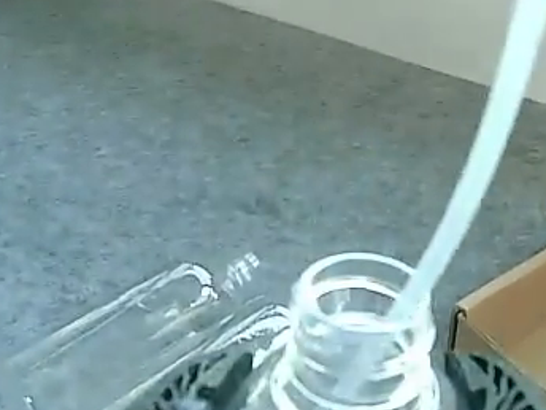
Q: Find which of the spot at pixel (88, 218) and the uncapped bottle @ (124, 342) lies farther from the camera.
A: The spot at pixel (88, 218)
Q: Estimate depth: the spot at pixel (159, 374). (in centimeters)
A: 30.4 cm
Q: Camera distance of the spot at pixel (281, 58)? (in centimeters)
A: 54.2 cm
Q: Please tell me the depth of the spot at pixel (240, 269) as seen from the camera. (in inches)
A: 13.9 in
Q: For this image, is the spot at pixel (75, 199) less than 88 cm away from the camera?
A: Yep
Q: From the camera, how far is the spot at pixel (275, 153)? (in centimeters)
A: 43.7 cm
